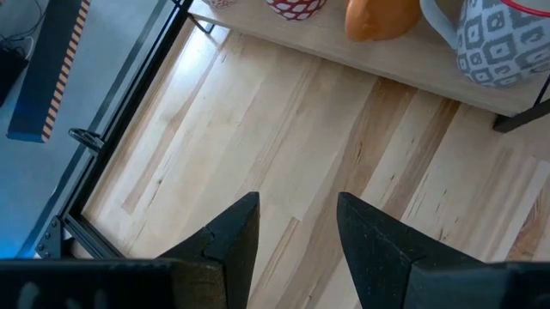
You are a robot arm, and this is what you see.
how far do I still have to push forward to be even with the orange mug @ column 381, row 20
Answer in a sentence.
Counting only the direction the gripper points, the orange mug @ column 381, row 20 is ahead of the jaw tips by 16.0 cm.
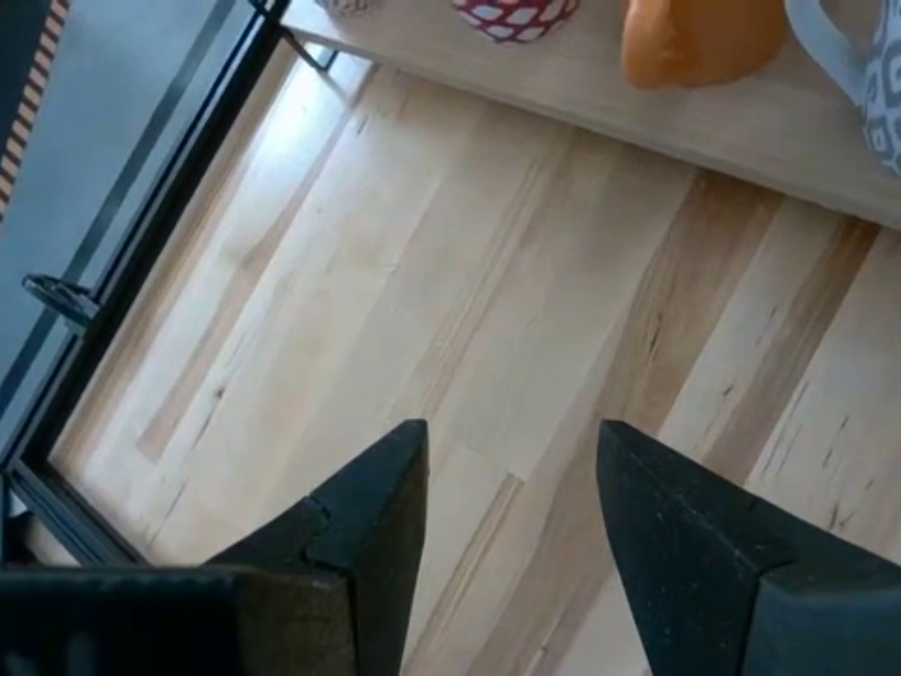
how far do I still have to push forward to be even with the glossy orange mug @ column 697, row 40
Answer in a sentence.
Counting only the direction the gripper points, the glossy orange mug @ column 697, row 40 is ahead of the jaw tips by 16.1 cm.
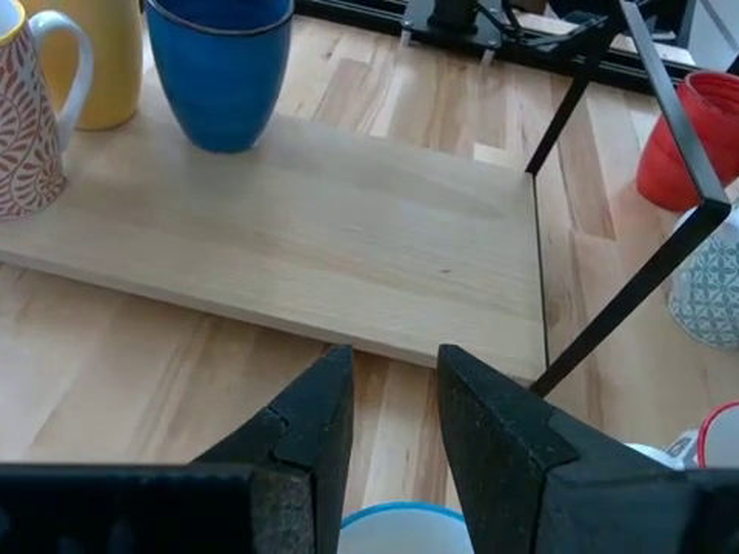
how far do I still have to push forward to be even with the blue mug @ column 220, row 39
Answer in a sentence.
Counting only the direction the gripper points, the blue mug @ column 220, row 39 is ahead of the jaw tips by 21.4 cm.
